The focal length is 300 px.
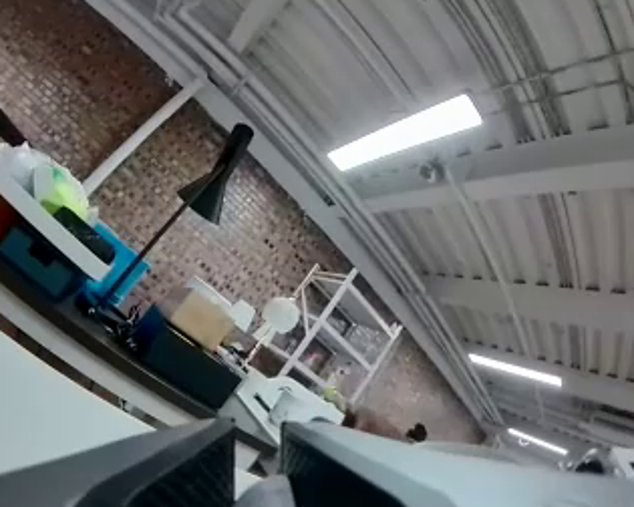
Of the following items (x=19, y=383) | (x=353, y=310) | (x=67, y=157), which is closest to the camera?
(x=19, y=383)

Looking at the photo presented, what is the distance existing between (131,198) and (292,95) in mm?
1791

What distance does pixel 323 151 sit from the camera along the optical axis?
281.9 centimetres

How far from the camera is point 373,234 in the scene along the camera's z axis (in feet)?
10.811

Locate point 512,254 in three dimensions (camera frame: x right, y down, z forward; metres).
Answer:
(1.928, -0.009, 2.888)

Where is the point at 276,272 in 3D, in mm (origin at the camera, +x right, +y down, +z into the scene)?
(-404, 193, 3076)

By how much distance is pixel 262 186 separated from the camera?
2981 mm

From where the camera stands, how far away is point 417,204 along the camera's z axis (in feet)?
8.708

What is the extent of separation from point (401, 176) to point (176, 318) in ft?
8.646

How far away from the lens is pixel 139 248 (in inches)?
90.12

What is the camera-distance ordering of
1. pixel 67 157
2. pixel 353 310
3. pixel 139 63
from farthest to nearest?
pixel 353 310
pixel 139 63
pixel 67 157

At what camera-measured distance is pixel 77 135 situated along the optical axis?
6.479 ft

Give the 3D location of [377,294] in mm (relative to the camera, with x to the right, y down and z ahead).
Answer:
(775, 519, 3921)

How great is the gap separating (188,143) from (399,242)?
2.624 metres

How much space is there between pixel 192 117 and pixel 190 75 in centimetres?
41.2

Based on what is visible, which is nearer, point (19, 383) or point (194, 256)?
point (19, 383)

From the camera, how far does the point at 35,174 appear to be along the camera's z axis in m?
0.404

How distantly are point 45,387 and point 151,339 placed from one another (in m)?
0.322

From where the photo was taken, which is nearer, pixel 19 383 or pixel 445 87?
pixel 19 383

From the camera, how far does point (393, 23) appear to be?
1.809 m

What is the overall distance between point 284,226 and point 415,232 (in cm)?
150.8

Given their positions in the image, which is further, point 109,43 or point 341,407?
point 109,43

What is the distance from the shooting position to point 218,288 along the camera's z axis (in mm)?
2712
